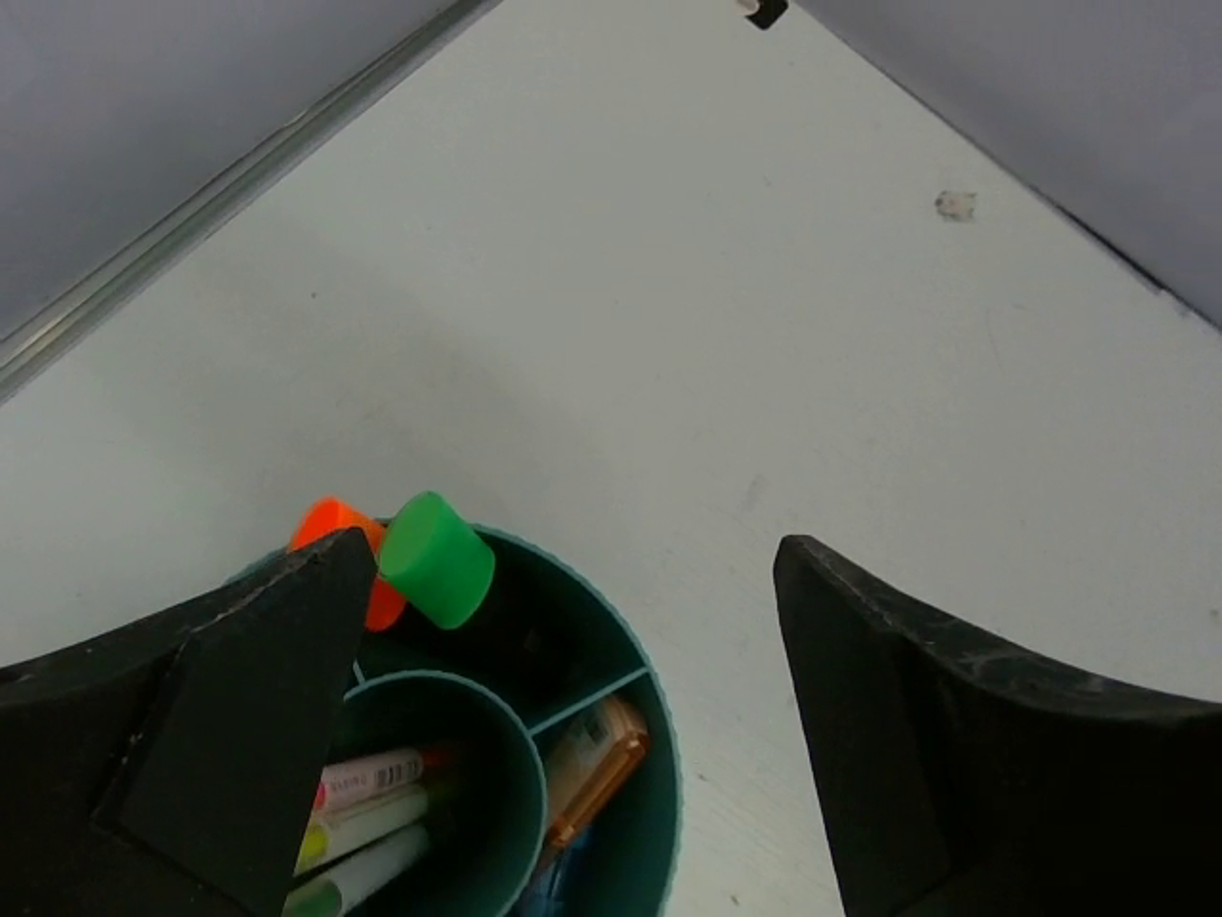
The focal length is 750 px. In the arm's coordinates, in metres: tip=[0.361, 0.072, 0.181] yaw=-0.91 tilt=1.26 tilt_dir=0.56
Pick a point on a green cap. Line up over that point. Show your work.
Green cap: pixel (434, 558)
Where the gripper would land: (504, 610)
Offset right in the picture ≈ -0.023 m
Offset up in the picture ≈ 0.008 m
Picture right, in the arm's axes = (cos(yaw), sin(yaw)) = (cos(-0.91), sin(-0.91)) = (0.614, -0.790)
Picture up, in the arm's axes = (-sin(yaw), cos(yaw)) = (0.790, 0.614)
Move = offset right · picture right + offset up · picture up = -0.023 · (0.614, -0.790) + 0.008 · (0.790, 0.614) = (-0.008, 0.023) m
Goal = tip + move = (0.361, 0.072) + (-0.008, 0.023) = (0.353, 0.095) m
Length of the move = √((-0.008)² + 0.023²) = 0.024 m
Lined up before moving (within 0.02 m)? 0.024 ≥ 0.02, so no
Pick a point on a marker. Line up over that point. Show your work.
Marker: pixel (358, 887)
Where the gripper would land: (504, 610)
Offset right in the picture ≈ -0.034 m
Offset up in the picture ≈ -0.067 m
Picture right, in the arm's axes = (cos(yaw), sin(yaw)) = (cos(-0.91), sin(-0.91)) = (0.614, -0.790)
Picture up, in the arm's axes = (-sin(yaw), cos(yaw)) = (0.790, 0.614)
Move = offset right · picture right + offset up · picture up = -0.034 · (0.614, -0.790) + (-0.067) · (0.790, 0.614) = (-0.074, -0.014) m
Goal = tip + move = (0.361, 0.072) + (-0.074, -0.014) = (0.287, 0.058) m
Length of the move = √((-0.074)² + (-0.014)²) = 0.075 m
Lined up before moving (within 0.02 m)? 0.075 ≥ 0.02, so no
